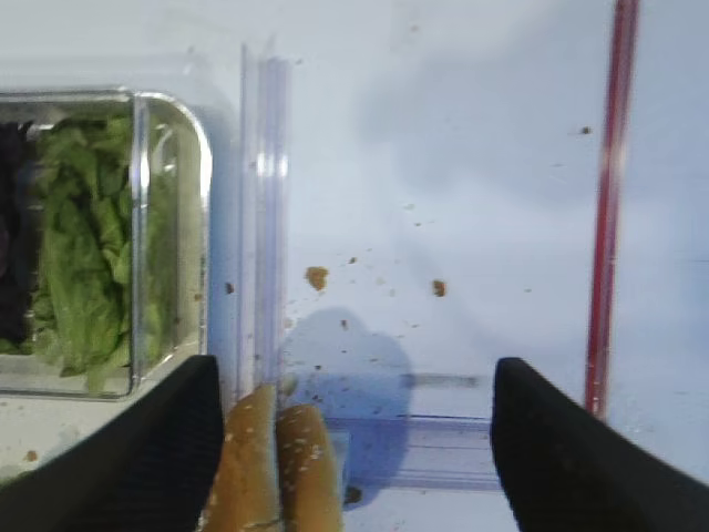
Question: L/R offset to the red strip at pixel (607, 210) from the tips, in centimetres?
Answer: 12.3 to the right

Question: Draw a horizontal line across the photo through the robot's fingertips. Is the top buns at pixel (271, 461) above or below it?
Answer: below

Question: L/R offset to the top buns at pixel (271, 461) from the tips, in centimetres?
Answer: 3.1 to the left

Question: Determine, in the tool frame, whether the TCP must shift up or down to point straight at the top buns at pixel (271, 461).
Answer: down

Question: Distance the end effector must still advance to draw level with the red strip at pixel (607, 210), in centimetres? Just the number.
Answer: 15.3

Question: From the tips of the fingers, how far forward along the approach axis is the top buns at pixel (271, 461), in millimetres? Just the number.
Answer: 58

